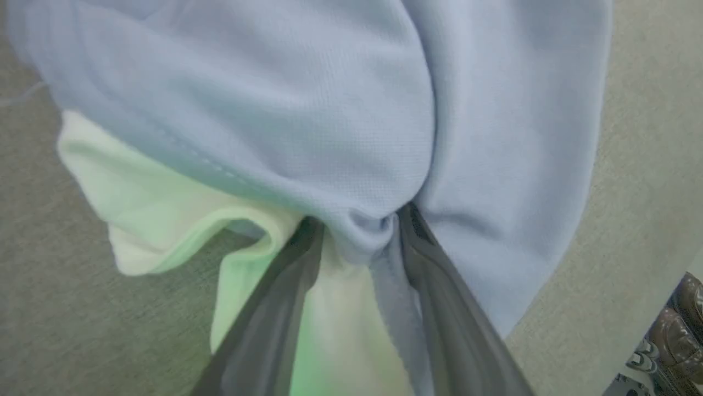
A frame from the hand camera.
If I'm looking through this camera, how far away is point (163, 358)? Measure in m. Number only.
0.093

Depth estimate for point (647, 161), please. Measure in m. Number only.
0.159

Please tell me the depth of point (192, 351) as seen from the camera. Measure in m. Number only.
0.095

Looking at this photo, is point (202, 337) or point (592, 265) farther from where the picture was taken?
point (592, 265)

